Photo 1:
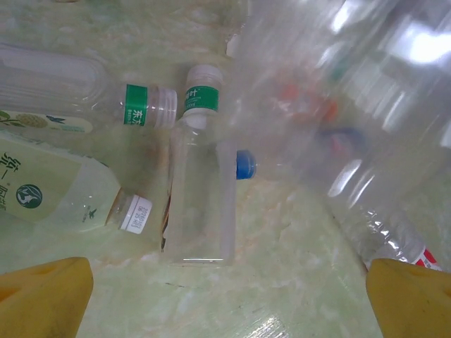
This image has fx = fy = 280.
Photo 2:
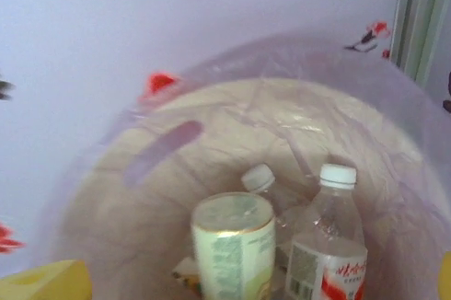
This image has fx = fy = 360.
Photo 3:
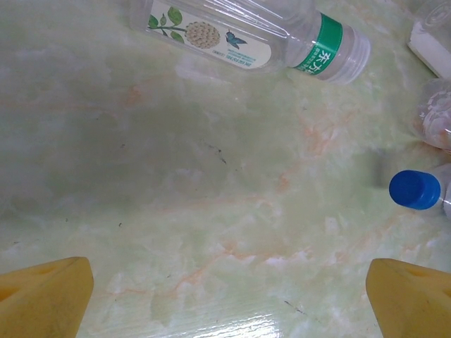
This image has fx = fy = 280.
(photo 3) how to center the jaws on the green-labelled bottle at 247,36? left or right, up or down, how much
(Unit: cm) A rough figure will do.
1cm to the right, 6cm up
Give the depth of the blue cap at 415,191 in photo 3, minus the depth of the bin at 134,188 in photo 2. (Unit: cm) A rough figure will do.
-11cm
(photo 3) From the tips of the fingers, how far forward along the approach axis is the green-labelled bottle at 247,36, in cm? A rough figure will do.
approx. 11cm
